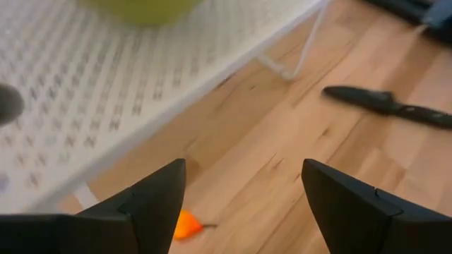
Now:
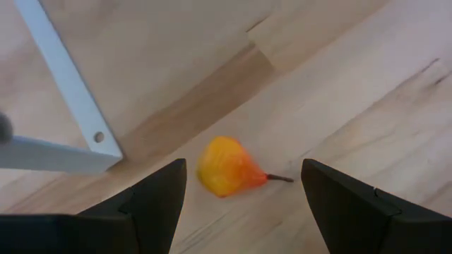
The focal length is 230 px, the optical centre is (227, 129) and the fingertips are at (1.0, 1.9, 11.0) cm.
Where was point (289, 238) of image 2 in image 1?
out of view
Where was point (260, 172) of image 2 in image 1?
[199, 224]
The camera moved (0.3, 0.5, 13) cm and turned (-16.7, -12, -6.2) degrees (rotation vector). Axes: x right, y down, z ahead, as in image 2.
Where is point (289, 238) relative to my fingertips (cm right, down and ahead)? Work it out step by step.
Match in image 1: out of view, so can't triangulate
Estimated depth ≈ 11.8 cm
Right of the camera = (x − centre x) × depth ÷ focal length = (289 − 227) × 11.8 ÷ 230 = 3.2 cm
Down from the camera = (y − centre y) × depth ÷ focal length = (238 − 129) × 11.8 ÷ 230 = 5.6 cm
From the fingertips = (right, down, depth) − fingertips = (3.2, 5.6, 11.8) − (1.0, 1.9, 11.0) = (2.2, 3.7, 0.8) cm
Is that point where the fingertips would close? no
